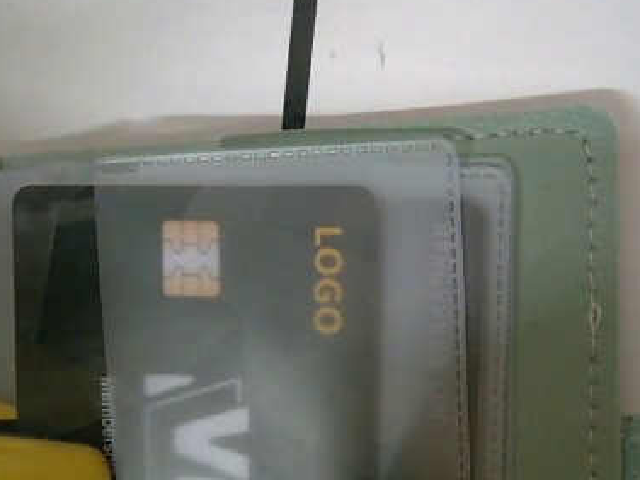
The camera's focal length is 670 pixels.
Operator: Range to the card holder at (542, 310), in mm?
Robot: About 89 mm.
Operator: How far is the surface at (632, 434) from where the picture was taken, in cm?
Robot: About 8.7 cm.
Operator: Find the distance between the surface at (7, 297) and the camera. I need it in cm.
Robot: About 11.9 cm.
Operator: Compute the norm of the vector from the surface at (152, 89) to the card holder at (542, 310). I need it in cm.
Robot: About 7.3 cm.
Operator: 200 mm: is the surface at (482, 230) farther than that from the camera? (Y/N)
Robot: N.
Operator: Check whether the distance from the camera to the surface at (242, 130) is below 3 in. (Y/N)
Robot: N.
